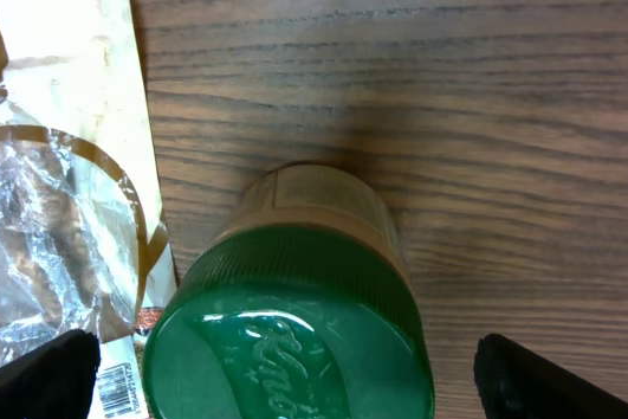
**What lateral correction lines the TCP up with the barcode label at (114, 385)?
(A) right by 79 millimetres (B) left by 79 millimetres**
B

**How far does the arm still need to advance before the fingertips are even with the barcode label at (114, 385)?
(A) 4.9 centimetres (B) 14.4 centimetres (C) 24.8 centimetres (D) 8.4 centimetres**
A

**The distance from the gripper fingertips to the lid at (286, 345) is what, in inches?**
0.7 inches

